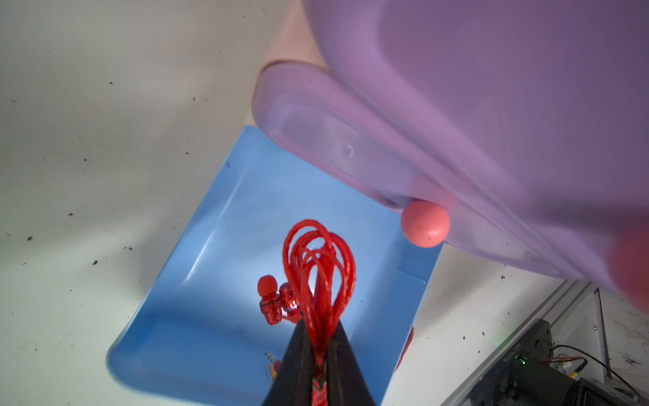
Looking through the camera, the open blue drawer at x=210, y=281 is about 18.4 centimetres away.
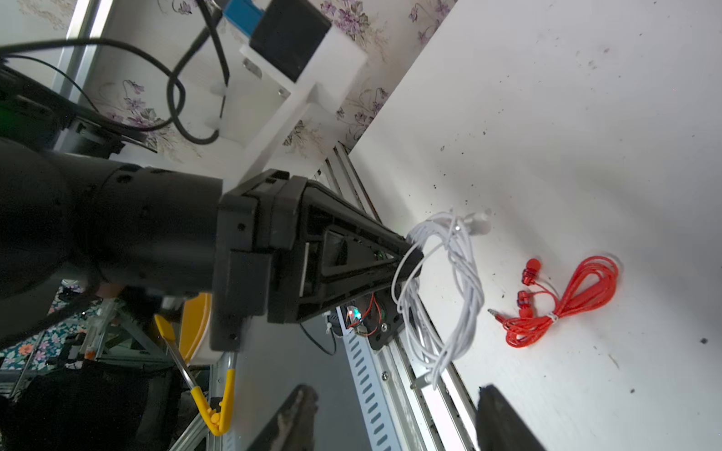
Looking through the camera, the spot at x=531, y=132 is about 31.3 centimetres away.
